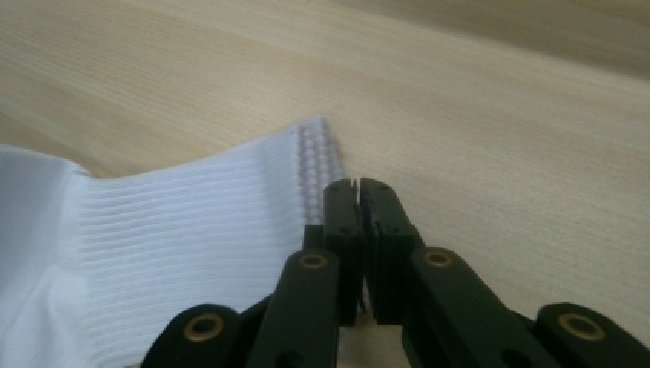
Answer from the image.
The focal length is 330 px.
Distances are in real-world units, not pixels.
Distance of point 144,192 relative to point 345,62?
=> Around 101 millimetres, point to point.
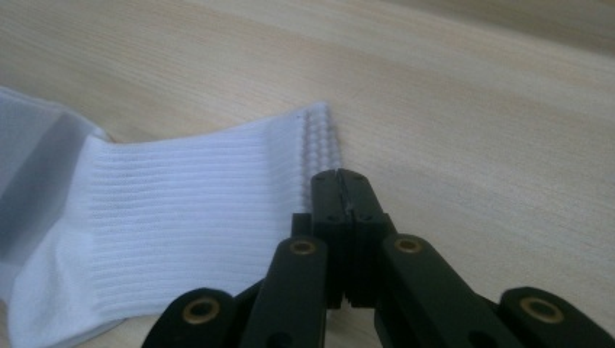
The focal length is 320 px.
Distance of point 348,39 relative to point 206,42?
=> Around 70 millimetres, point to point.
